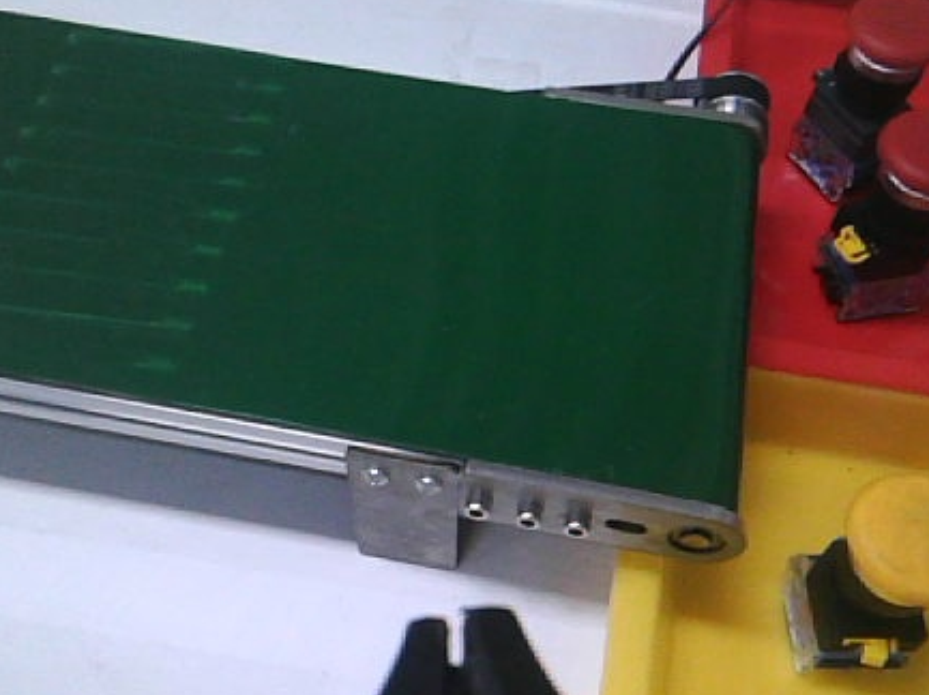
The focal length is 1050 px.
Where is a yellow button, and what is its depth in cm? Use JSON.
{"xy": [919, 539], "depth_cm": 27.7}
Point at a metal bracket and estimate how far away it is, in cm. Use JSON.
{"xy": [404, 496], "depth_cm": 31.2}
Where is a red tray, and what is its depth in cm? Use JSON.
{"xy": [782, 31], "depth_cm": 49.8}
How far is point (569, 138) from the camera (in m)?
0.36
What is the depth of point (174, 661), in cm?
33.6
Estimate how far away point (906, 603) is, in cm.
27.5
